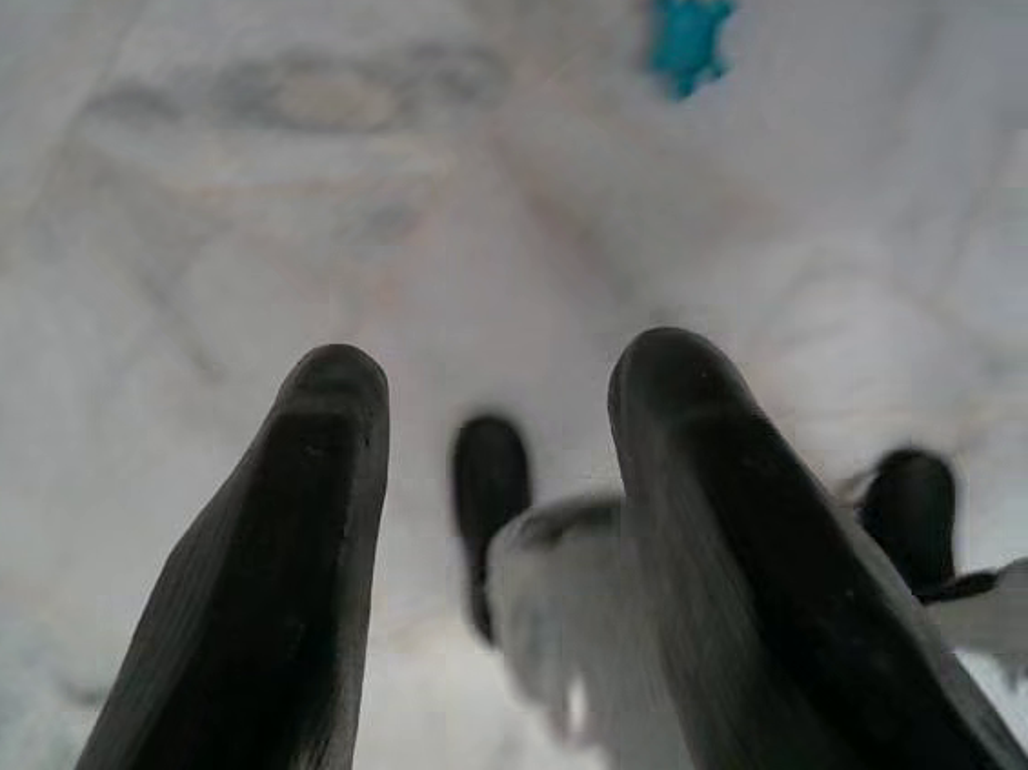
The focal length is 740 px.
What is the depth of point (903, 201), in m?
0.638
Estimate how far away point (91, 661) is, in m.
0.647
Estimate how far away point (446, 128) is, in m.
0.643
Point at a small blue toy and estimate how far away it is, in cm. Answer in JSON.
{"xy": [686, 19], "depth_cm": 61.7}
